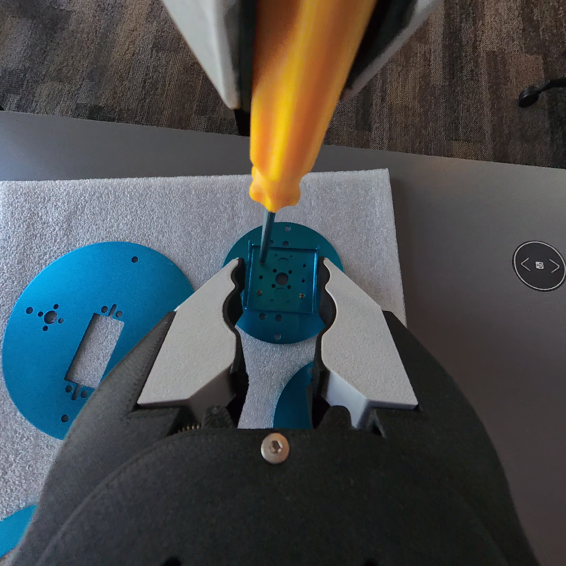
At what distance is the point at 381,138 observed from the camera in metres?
0.997

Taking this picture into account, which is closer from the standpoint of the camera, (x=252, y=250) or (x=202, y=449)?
(x=202, y=449)

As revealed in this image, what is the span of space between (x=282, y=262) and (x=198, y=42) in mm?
120

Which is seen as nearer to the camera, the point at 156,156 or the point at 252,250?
the point at 252,250

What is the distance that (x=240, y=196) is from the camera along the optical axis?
168 millimetres

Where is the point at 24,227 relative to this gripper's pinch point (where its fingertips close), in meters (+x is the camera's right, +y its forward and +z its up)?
(-0.176, 0.009, 0.024)

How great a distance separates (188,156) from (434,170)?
18.2 centimetres

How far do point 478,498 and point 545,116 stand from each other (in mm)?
1649

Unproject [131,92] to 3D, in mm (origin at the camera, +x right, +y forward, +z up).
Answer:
(-655, 1024, 820)

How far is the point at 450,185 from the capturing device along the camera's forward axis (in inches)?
6.74

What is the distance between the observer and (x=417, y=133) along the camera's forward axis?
3.290ft

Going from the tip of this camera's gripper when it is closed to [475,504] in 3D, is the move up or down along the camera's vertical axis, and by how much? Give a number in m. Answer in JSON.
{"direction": "down", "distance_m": 0.057}

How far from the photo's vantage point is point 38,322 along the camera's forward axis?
0.148 metres

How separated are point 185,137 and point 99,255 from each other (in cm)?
10.5

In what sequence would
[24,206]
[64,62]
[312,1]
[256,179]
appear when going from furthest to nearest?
[64,62]
[24,206]
[256,179]
[312,1]

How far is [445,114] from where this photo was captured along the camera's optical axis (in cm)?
102.1

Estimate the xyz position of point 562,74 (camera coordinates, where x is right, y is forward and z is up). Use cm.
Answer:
(125.1, 106.3, 93.2)

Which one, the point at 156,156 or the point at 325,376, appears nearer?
the point at 325,376

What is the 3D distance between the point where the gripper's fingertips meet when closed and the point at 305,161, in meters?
0.096

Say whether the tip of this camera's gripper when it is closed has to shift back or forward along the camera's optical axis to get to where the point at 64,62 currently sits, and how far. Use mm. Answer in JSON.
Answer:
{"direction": "forward", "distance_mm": 896}

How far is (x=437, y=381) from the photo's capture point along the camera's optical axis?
0.068 meters

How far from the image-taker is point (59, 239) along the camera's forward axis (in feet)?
0.529

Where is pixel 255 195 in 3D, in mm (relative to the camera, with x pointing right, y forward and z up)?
(-9, 79, 29)

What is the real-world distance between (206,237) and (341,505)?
0.498ft

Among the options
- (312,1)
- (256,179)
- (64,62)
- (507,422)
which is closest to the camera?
(312,1)

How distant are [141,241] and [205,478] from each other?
15.5 cm

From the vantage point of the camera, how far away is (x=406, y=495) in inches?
1.72
